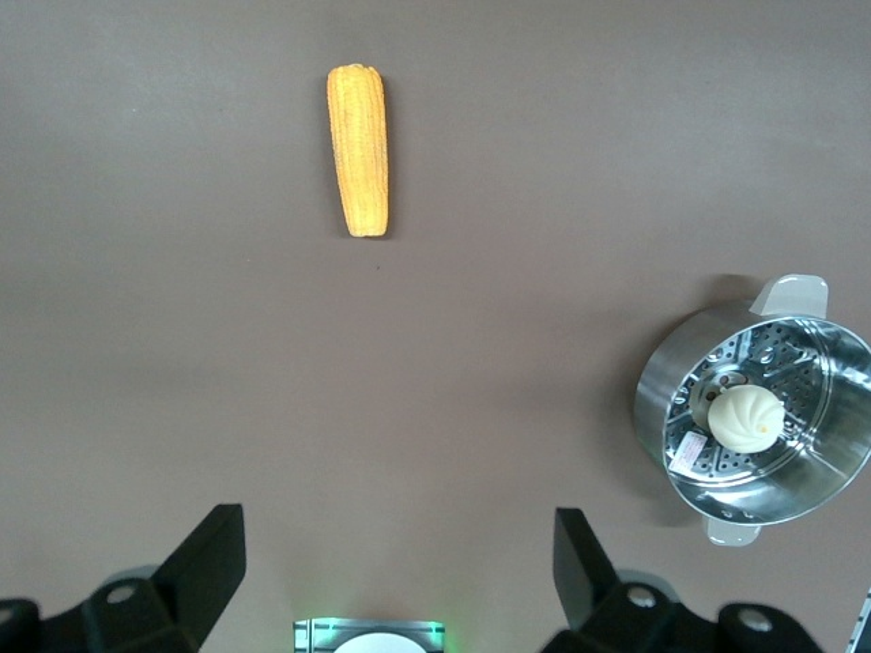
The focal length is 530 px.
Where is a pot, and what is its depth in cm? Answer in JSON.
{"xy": [776, 343], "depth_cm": 59.7}
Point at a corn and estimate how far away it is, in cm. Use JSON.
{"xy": [355, 89], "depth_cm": 46.6}
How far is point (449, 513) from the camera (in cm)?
64.9
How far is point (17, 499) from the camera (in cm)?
61.5
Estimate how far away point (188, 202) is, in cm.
52.8
